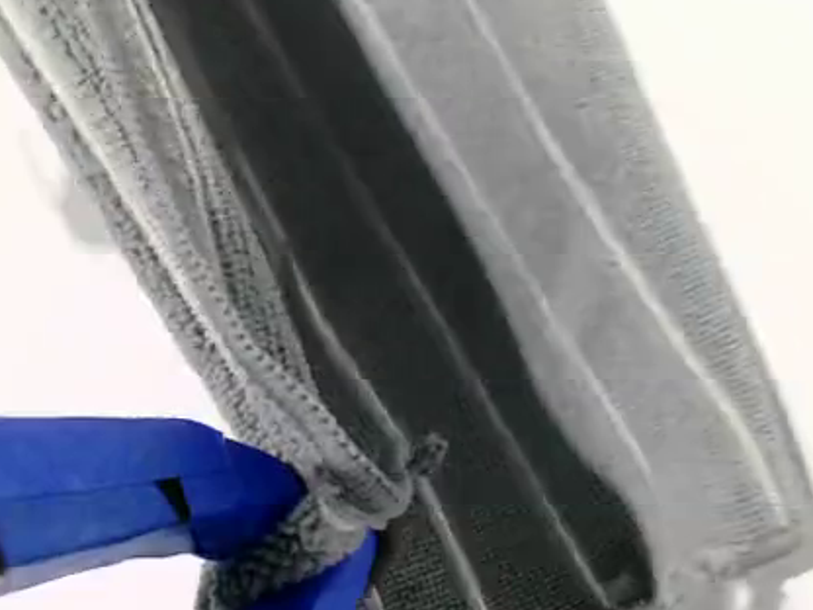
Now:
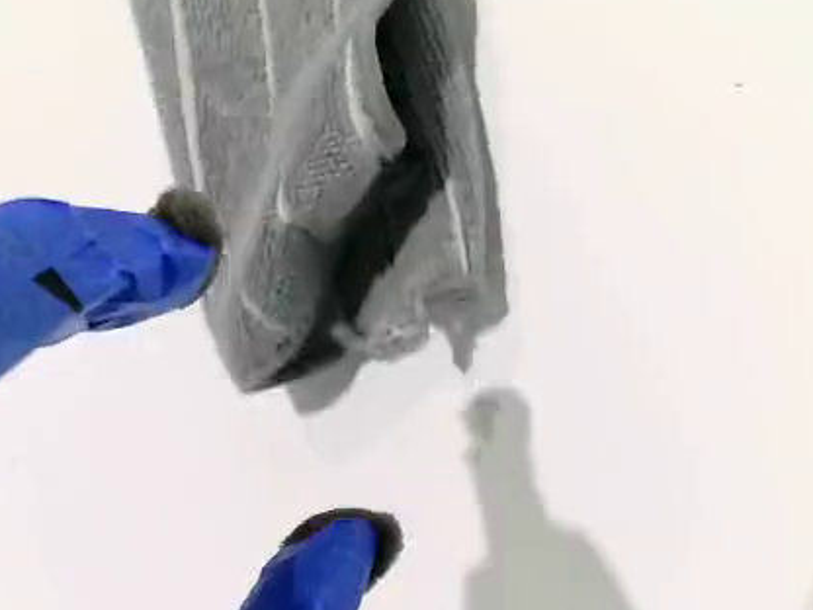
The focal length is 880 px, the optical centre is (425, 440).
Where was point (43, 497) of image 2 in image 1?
out of view
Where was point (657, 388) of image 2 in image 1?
out of view
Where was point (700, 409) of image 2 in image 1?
out of view
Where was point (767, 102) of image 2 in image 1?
out of view
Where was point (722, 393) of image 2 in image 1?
out of view
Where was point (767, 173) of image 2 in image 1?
out of view
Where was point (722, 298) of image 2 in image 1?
out of view
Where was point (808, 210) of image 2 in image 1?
out of view
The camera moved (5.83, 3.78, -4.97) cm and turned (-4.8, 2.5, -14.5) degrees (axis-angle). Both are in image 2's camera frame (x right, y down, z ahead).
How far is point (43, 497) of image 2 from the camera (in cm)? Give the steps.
In image 1: out of view, so can't triangulate
Depth: about 34.5 cm
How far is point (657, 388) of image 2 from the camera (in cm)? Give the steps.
In image 1: out of view, so can't triangulate
Depth: about 21.1 cm
